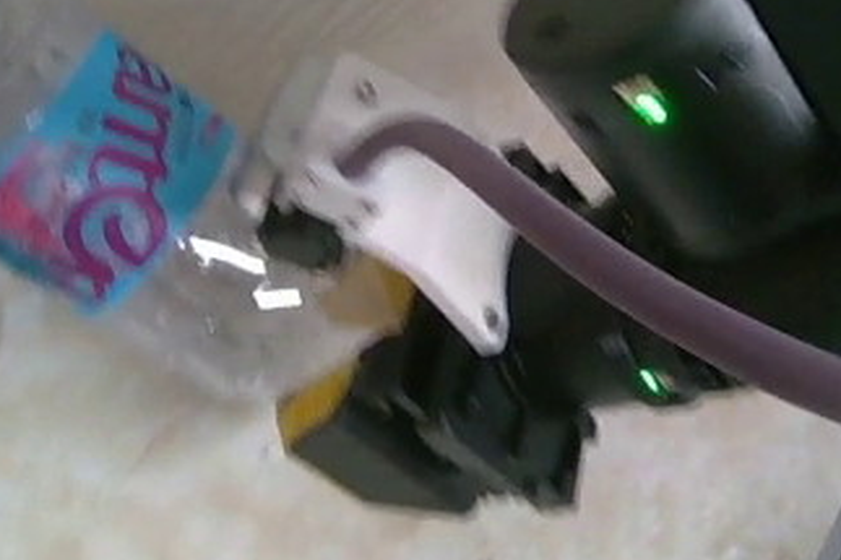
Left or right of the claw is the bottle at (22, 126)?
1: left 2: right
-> 1
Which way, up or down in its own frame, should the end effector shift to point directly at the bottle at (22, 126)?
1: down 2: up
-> 1
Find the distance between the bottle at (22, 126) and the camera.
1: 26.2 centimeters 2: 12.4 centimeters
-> 1
